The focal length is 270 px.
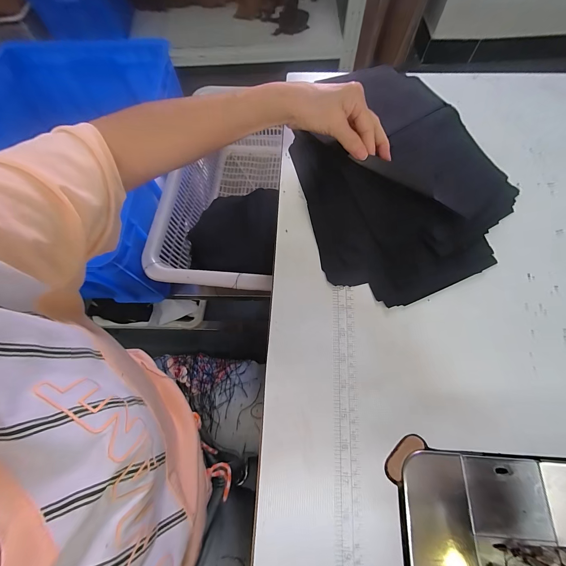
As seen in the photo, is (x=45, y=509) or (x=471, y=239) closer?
(x=45, y=509)

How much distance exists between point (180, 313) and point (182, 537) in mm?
702

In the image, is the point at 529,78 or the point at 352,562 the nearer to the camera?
the point at 352,562

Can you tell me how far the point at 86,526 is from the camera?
172mm

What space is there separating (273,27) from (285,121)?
158.9 centimetres

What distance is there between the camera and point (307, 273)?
0.998 ft

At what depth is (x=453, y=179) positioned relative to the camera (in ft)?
1.053

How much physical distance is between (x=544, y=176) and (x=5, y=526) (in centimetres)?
58.3

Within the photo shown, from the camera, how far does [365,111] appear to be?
29.2cm

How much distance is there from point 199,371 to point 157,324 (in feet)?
1.725

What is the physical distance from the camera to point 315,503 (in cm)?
23.1

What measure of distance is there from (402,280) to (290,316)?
0.129 metres

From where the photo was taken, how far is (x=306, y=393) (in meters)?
0.263

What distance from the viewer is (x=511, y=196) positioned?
0.332 meters

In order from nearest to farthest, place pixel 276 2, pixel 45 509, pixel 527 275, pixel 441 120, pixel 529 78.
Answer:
pixel 45 509 < pixel 527 275 < pixel 441 120 < pixel 529 78 < pixel 276 2

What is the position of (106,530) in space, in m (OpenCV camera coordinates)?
(-0.117, 0.164, 0.180)

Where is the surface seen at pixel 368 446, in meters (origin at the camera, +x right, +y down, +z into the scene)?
(0.077, 0.147, 0.244)

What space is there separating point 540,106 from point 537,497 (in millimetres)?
480

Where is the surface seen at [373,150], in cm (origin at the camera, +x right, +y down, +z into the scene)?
(10.6, -15.7, 31.9)

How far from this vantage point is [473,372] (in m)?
0.265

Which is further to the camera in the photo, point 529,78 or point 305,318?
point 529,78

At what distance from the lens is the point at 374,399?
257 millimetres

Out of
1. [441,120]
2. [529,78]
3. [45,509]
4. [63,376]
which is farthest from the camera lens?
[529,78]
